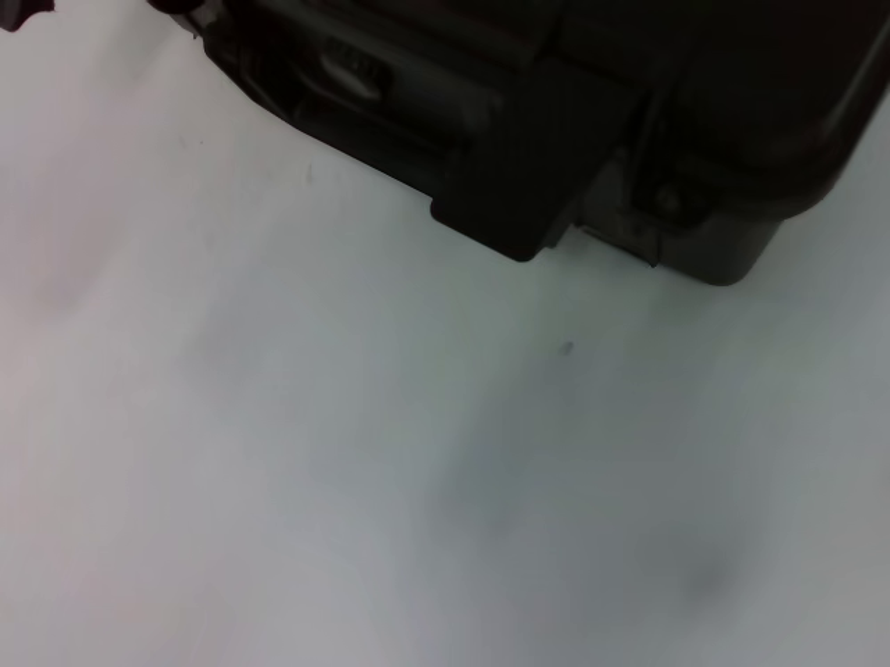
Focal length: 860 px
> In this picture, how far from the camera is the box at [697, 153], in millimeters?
192 mm
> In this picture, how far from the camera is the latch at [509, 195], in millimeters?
175 mm
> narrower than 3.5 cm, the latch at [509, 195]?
yes
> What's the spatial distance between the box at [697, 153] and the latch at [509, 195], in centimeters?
4.7 cm
